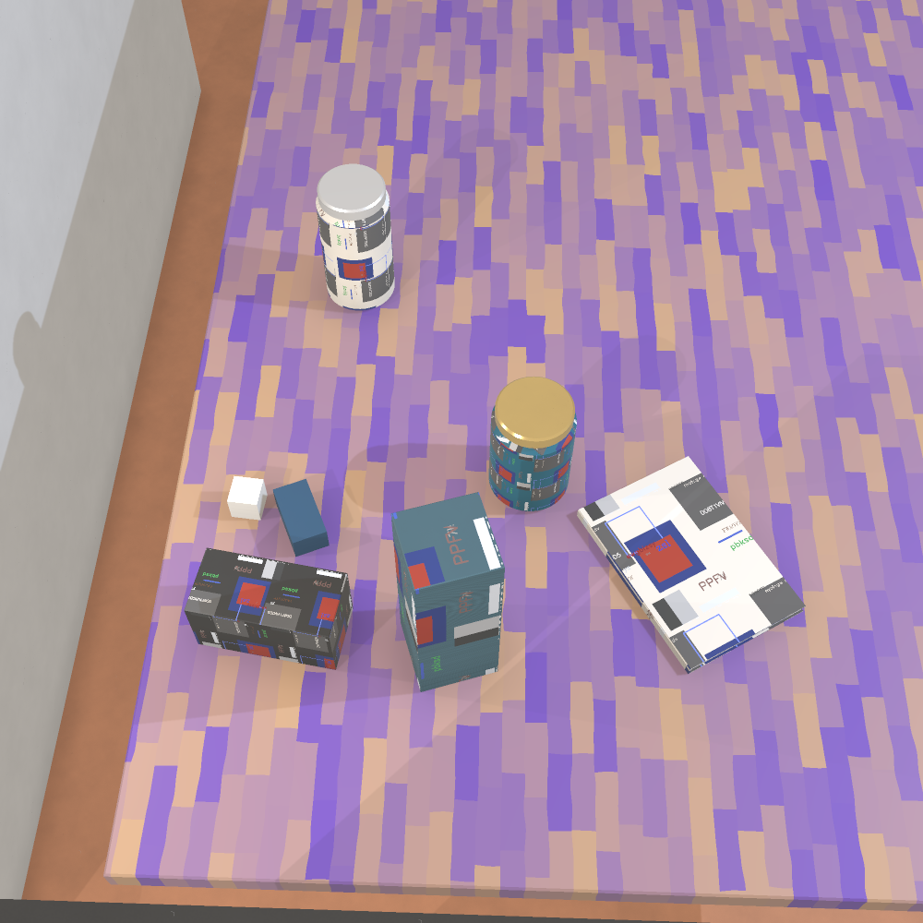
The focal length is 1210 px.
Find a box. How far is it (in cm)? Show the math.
Location: (269, 608)
Edges: (190, 593), (348, 622)
Size in the image = √((348 − 190)² + (622 − 593)²) = 161 px
Physical size ≈ 14.0 cm
Distance = focal length × physical size ÷ size in the image = 1210 × 14.0 ÷ 161 = 105.2 cm
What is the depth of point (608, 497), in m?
1.18
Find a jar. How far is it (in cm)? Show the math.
Location: (532, 443)
Edges: (490, 442), (573, 445)
Size in the image = √((573 − 490)² + (445 − 442)²) = 83 px
Physical size ≈ 7.6 cm
Distance = focal length × physical size ÷ size in the image = 1210 × 7.6 ÷ 83 = 110.8 cm
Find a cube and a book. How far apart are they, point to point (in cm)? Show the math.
Cube: pixel (246, 497), depth ≈ 115.6 cm
Book: pixel (689, 563), depth ≈ 113.9 cm
Difference across the image ≈ 42.4 cm
Depth difference = 115.6 − 113.9 = 1.7 cm
Distance = √(difference across the image² + depth difference²) = √(42.4² + 1.7²) = 42.4 cm
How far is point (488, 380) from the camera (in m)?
1.27
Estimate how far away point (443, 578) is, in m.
0.92
